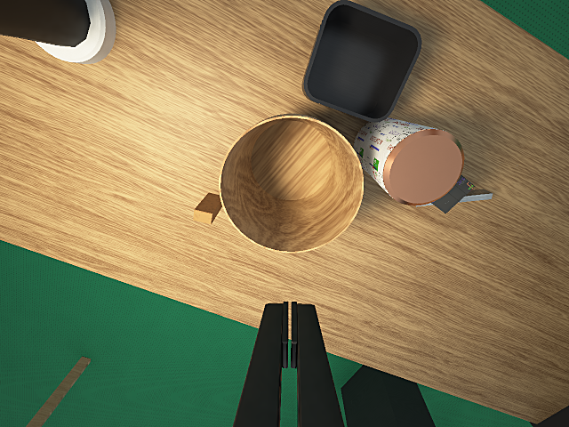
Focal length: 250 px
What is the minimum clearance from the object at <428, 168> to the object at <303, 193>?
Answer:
1.5 centimeters
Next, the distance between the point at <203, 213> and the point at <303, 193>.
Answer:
13.4 centimeters
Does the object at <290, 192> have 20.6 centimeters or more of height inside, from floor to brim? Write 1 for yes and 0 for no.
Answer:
0
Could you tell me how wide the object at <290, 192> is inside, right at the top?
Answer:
12.8 centimeters
